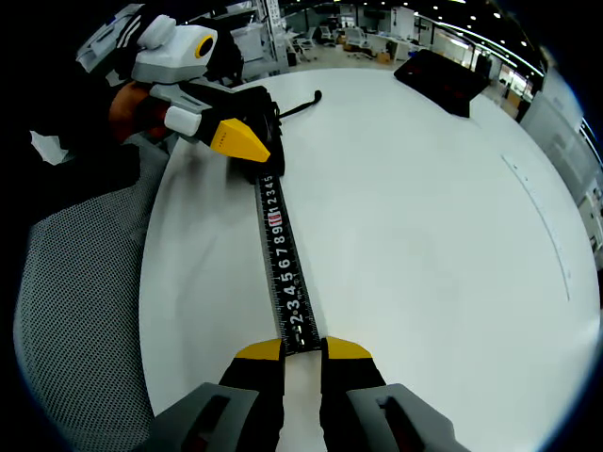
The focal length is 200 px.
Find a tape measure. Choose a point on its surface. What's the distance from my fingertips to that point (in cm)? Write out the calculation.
Where the fingertips would meet: at (310, 330), depth ≈ 12.5 cm
Tape measure: at (294, 314), depth ≈ 11.3 cm
Ahead = object depth − fingertip depth = 11.3 − 12.5 = -1.2 cm
Right of the fingertips ≈ -1.0 cm
Down from the fingertips ≈ -1.7 cm
Distance = √(ahead² + right² + down²) = √((-1.2)² + (-1.0)² + (-1.7)²) = 2.3 cm
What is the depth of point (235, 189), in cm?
19.8
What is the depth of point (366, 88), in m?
0.302
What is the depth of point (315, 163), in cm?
20.3
